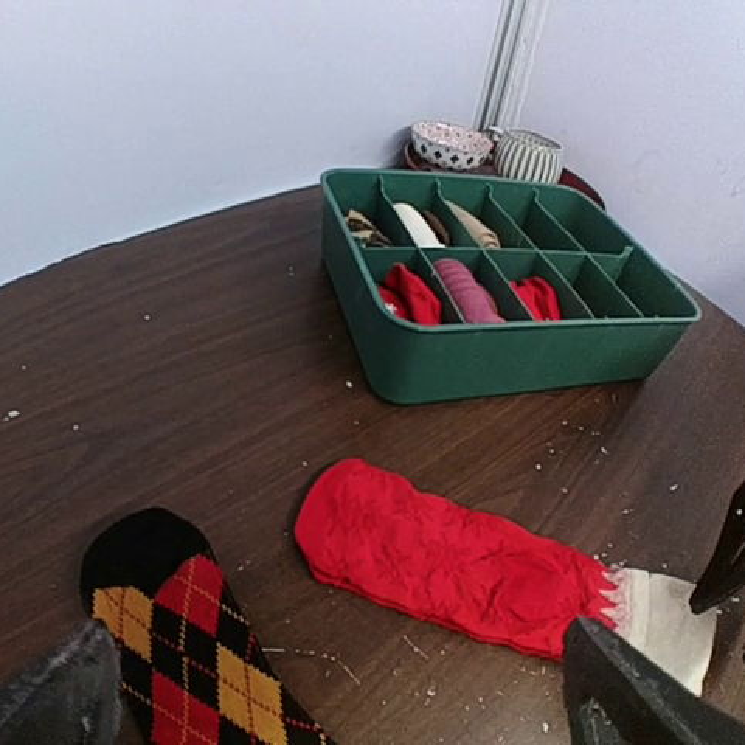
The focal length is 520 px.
Horizontally in the image, which side of the gripper is the divided tray near <508, 365> on? right
Which way, left or right, should the argyle sock near <188, 637> be dragged across the image to reach the divided tray near <508, 365>? right
When the argyle sock near <188, 637> is moved over to the divided tray near <508, 365>, does it end up farther from the camera or closer to it? farther
As seen in the frame, on which horizontal side of the red sock near <446, 562> are the fingertips? left
If you start at the red sock near <446, 562> and move toward the divided tray near <508, 365> in the picture, do you go down or up? up
Is the argyle sock near <188, 637> down or up from the divided tray near <508, 365> as it appears in the image? down
